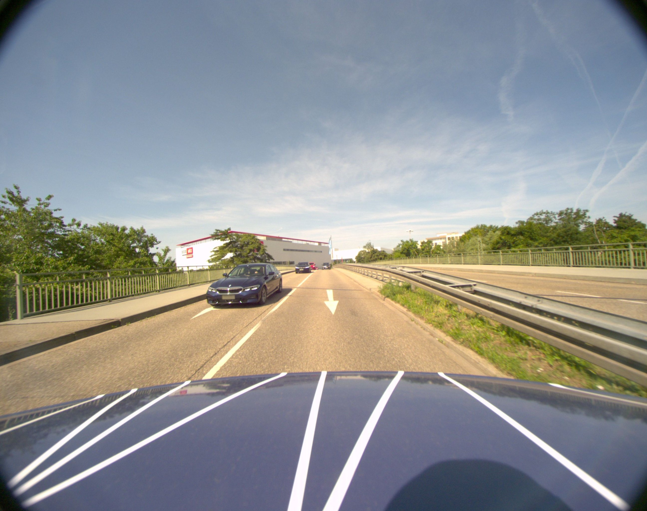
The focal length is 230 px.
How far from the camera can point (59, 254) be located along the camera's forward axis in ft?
44.1

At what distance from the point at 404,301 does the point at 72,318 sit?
9.98 metres

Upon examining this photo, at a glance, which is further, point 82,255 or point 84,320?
point 82,255

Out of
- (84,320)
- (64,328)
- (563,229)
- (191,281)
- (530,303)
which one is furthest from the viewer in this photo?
(563,229)

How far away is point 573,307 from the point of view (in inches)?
250

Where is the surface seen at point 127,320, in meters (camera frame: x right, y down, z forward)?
(-5.21, 1.66, 6.00)

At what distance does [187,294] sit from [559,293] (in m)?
15.3

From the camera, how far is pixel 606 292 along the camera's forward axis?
820 cm

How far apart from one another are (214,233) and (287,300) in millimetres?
40200

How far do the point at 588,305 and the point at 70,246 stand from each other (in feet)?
83.4

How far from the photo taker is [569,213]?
47.5 m

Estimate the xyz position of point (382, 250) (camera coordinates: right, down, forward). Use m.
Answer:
(16.92, -2.13, 66.56)

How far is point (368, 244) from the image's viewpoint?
72581 millimetres

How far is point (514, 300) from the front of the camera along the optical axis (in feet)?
24.3

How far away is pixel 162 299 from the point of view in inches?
375

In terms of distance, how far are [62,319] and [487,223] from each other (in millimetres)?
97725

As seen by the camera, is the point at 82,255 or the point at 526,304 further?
the point at 82,255

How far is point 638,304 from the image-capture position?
20.8ft

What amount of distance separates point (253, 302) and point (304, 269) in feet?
70.7

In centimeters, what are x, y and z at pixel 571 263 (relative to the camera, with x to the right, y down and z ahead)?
(1395, 29, 1284)

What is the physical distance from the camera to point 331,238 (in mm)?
77384

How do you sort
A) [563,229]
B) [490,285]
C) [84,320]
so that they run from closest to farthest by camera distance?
[84,320] < [490,285] < [563,229]

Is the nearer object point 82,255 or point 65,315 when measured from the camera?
point 65,315
